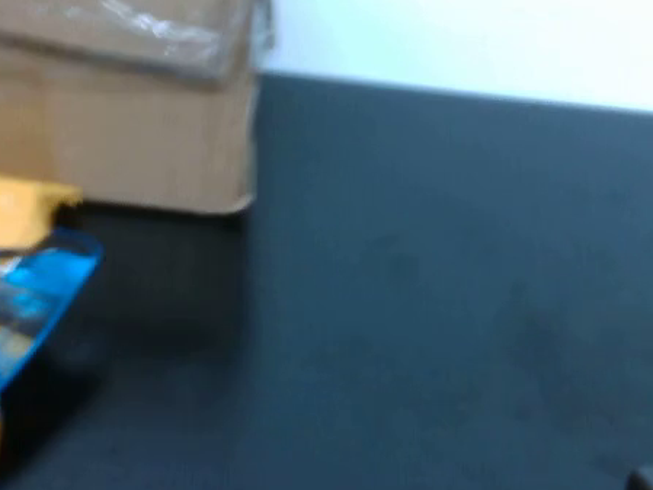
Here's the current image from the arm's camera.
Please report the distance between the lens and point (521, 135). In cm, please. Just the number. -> 60.4
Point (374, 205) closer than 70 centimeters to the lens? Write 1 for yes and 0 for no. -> 1
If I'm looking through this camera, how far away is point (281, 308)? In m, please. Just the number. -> 0.439
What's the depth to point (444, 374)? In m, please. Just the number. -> 0.422
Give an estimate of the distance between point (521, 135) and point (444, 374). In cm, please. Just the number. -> 24.0
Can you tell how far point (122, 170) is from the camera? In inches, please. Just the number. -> 18.5
